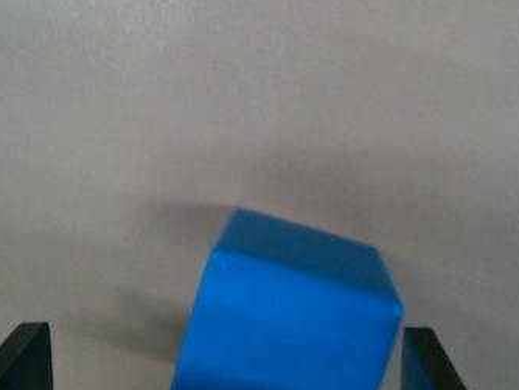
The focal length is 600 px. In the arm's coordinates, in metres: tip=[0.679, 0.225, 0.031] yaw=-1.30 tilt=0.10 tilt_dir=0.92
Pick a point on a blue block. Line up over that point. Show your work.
Blue block: pixel (282, 342)
Where the gripper would land: (233, 342)
Gap right in the image ~ 0.014 m
Gap up in the image ~ 0.008 m
Image right, in the arm's axes = (cos(yaw), sin(yaw)) = (cos(-1.30), sin(-1.30)) = (0.267, -0.964)
Image up, in the arm's axes = (-sin(yaw), cos(yaw)) = (0.964, 0.267)
Move = gap right * image right + gap up * image up = 0.014 * (0.267, -0.964) + 0.008 * (0.964, 0.267) = (0.011, -0.011) m
New position = tip + move = (0.679, 0.225) + (0.011, -0.011) = (0.690, 0.214) m
Distance to move = sqrt(0.011**2 + (-0.011)**2) = 0.016 m
Already lined up (within 0.02 m)? 0.016 < 0.02, so yes
